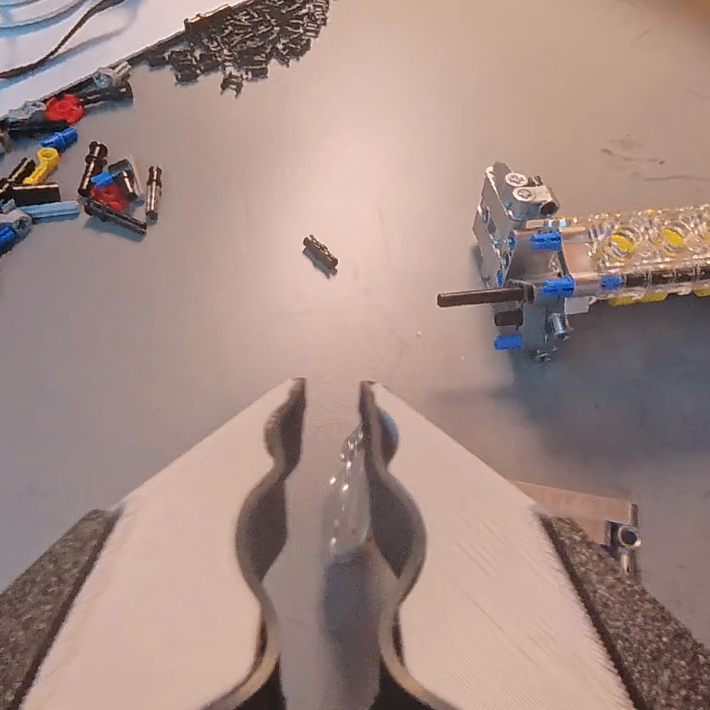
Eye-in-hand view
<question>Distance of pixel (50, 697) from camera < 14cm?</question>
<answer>Yes.</answer>
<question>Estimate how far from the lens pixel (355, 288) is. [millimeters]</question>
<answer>249mm.</answer>
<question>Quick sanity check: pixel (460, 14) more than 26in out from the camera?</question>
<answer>No.</answer>
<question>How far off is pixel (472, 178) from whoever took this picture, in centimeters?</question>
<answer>28.7cm.</answer>
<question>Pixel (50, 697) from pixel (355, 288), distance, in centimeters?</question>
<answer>19.7cm.</answer>
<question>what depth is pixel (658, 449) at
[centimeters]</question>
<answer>21.5cm.</answer>
